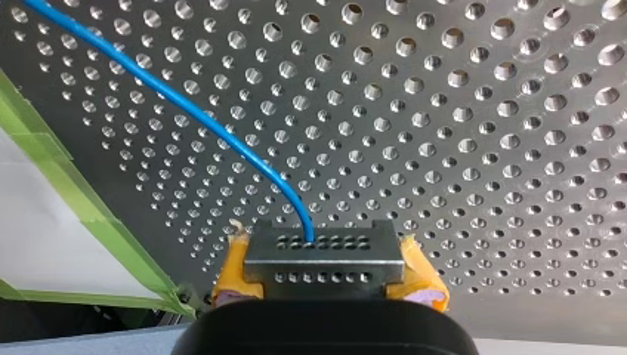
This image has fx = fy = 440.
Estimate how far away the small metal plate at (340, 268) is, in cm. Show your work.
True size ≈ 3.9 cm
Edges: (246, 261), (402, 259)
Apparent size = √((402 − 246)² + (261 − 259)²) = 156 px
Depth = focal length × true size / apparent size = 440 × 3.9 / 156 = 11.0 cm
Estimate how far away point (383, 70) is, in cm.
21.4
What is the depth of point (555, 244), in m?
0.27
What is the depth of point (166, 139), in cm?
28.6
